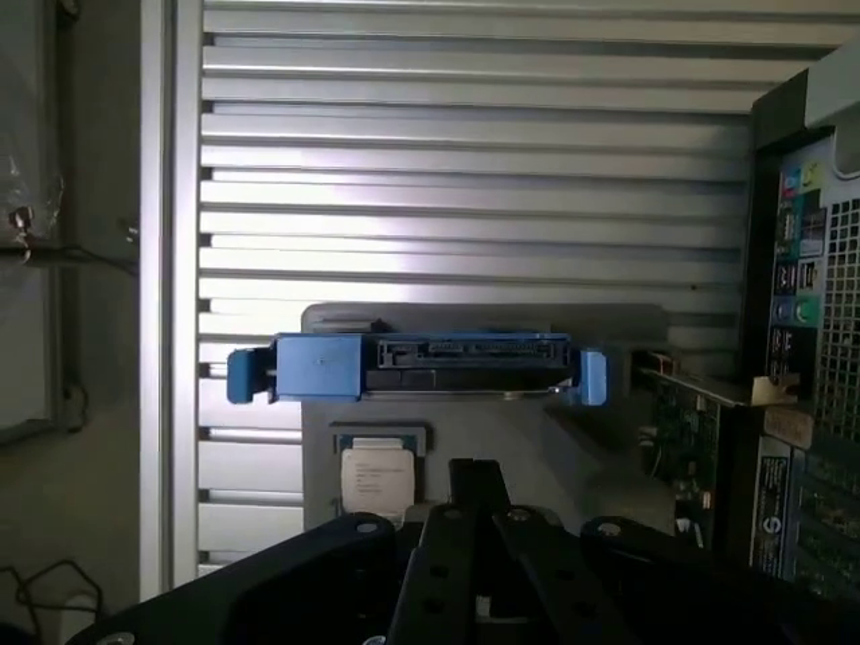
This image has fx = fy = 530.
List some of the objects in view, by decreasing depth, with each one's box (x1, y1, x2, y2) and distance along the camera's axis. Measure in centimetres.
green circuit board: [652, 380, 722, 550], 25.5 cm
blue hard drive caddy: [227, 332, 607, 406], 16.1 cm

